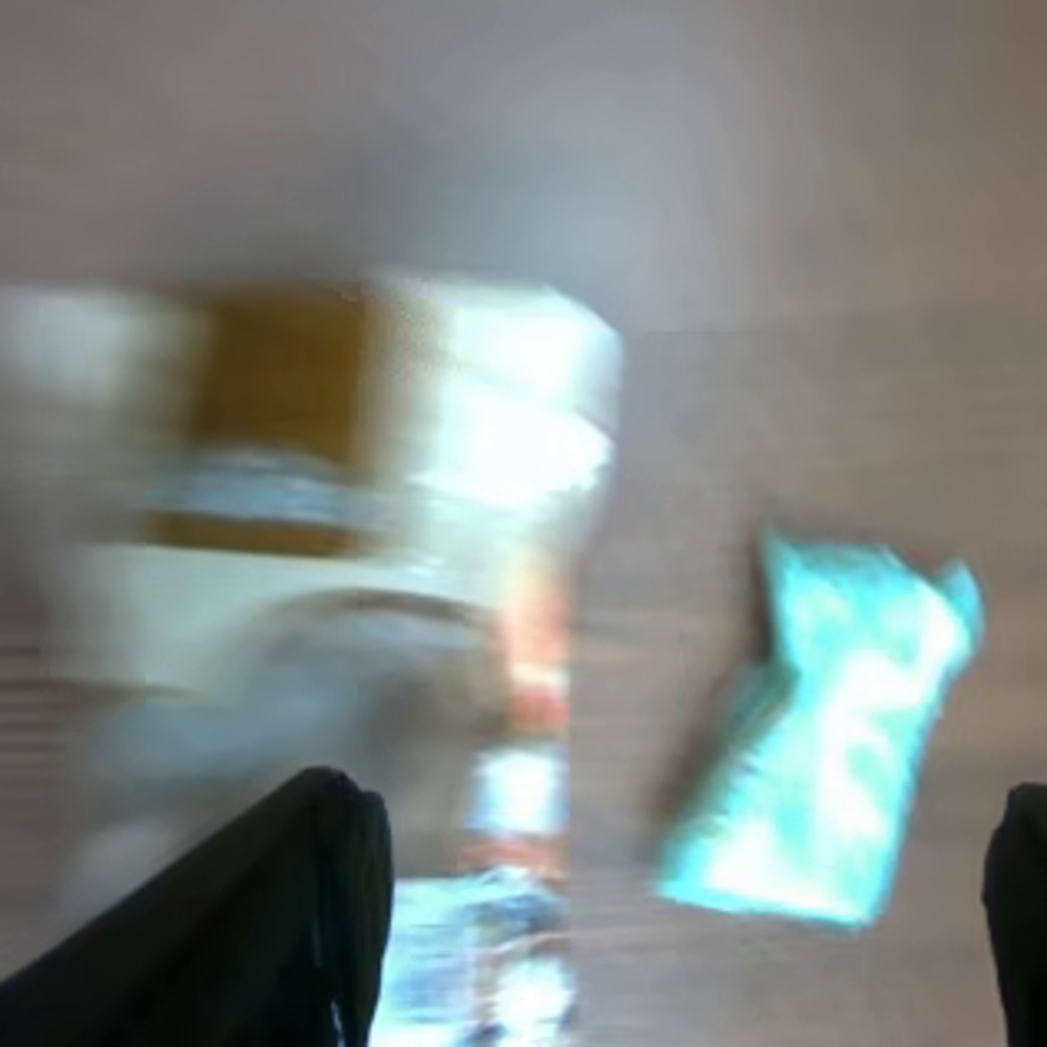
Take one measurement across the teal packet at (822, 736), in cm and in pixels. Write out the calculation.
True size: about 12.4 cm
Opposite edges: (766, 912), (884, 547)
Size in the image = sqrt((884 - 766)^2 + (912 - 547)^2) = 384 px
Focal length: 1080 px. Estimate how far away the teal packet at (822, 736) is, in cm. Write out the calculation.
Distance from the camera = focal length * true size / size in the image = 1080 * 12.4 / 384 = 34.9 cm
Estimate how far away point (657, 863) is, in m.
0.359
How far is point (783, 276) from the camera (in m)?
0.356
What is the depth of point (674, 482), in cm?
35.1
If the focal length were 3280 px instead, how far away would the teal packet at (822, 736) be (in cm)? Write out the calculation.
Distance from the camera = focal length * true size / size in the image = 3280 * 12.4 / 384 = 105.9 cm
